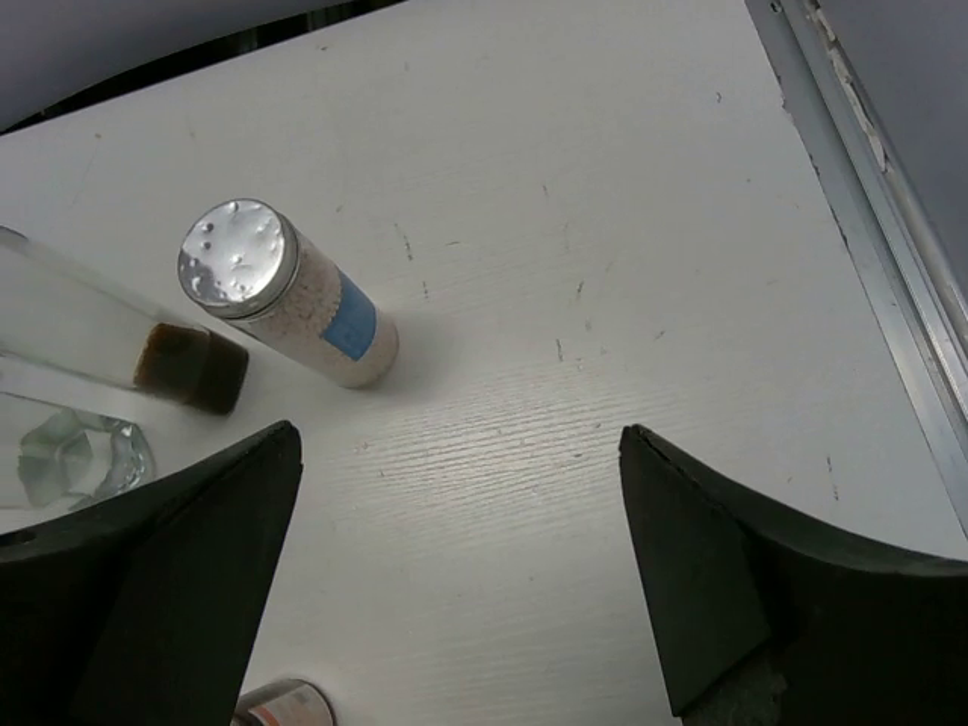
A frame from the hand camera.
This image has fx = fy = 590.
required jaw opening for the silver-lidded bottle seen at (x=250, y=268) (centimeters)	5
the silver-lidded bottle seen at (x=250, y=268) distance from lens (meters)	0.27
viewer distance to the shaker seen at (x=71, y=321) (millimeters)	296
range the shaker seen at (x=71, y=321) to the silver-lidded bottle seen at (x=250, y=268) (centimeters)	11
